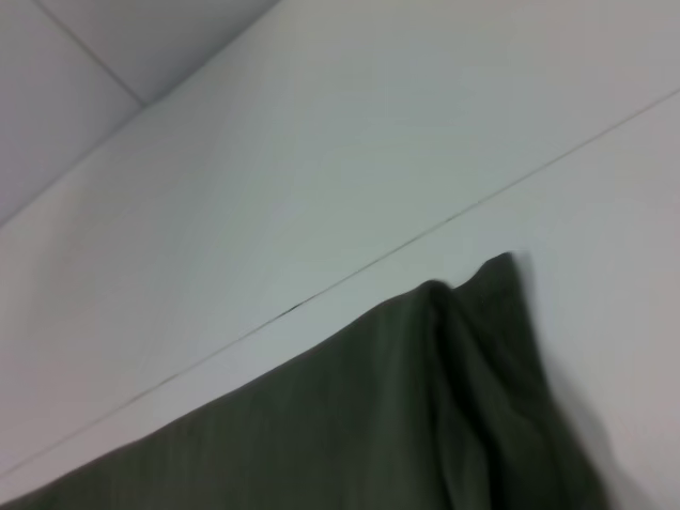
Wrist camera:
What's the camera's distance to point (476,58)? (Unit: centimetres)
45.4 cm
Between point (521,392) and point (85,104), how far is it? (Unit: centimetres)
87.3 cm
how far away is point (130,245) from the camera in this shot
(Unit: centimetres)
66.2 cm
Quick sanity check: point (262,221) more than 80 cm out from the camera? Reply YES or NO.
NO
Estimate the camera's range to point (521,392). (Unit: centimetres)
24.6 cm
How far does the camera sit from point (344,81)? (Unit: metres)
0.574 m
